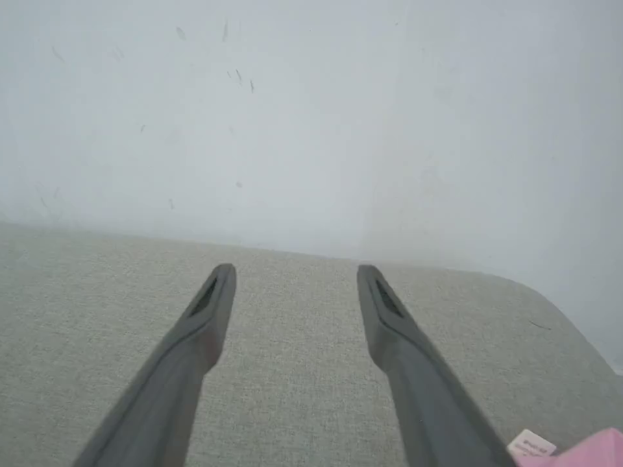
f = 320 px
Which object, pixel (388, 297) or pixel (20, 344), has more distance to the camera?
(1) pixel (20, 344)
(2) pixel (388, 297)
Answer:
1
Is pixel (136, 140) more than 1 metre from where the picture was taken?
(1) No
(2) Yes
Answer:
1
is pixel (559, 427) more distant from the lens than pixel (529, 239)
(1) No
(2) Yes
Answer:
1
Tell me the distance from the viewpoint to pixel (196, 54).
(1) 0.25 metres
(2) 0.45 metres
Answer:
2
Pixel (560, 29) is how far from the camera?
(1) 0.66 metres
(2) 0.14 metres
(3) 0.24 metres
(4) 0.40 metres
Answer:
4
